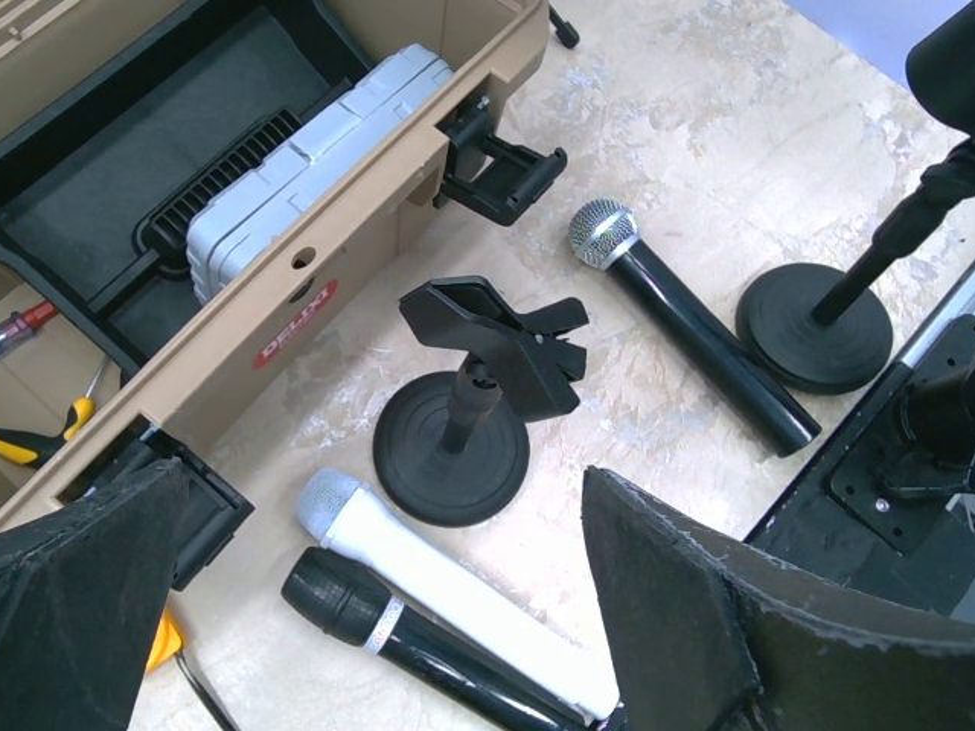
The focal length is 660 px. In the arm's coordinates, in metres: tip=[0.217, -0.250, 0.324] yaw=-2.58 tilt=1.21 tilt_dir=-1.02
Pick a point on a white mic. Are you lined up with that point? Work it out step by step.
White mic: at (345, 517)
Going straight down, the gripper lands at: (393, 570)
Gap right in the image: about -0.030 m
Gap up in the image: about 0.031 m
Image right, in the arm's axes = (cos(yaw), sin(yaw)) = (cos(-2.58), sin(-2.58)) = (-0.846, -0.533)
Image up, in the arm's axes = (-sin(yaw), cos(yaw)) = (0.533, -0.846)
Move = gap right * image right + gap up * image up = -0.030 * (-0.846, -0.533) + 0.031 * (0.533, -0.846) = (0.042, -0.010) m
New position = tip + move = (0.217, -0.250) + (0.042, -0.010) = (0.259, -0.260) m
Distance to move = sqrt(0.042^2 + (-0.010)^2) = 0.043 m
Lined up (within 0.02 m)? 0.043 >= 0.02, so no
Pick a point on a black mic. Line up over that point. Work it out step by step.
Black mic: at (610, 247)
Going straight down, the gripper lands at: (393, 570)
Gap right in the image: about 0.156 m
Gap up in the image: about 0.228 m
Image right, in the arm's axes = (cos(yaw), sin(yaw)) = (cos(-2.58), sin(-2.58)) = (-0.846, -0.533)
Image up, in the arm's axes = (-sin(yaw), cos(yaw)) = (0.533, -0.846)
Move = gap right * image right + gap up * image up = 0.156 * (-0.846, -0.533) + 0.228 * (0.533, -0.846) = (-0.010, -0.276) m
New position = tip + move = (0.217, -0.250) + (-0.010, -0.276) = (0.207, -0.526) m
Distance to move = sqrt((-0.010)^2 + (-0.276)^2) = 0.276 m
Lined up already (within 0.02 m)? 0.276 >= 0.02, so no
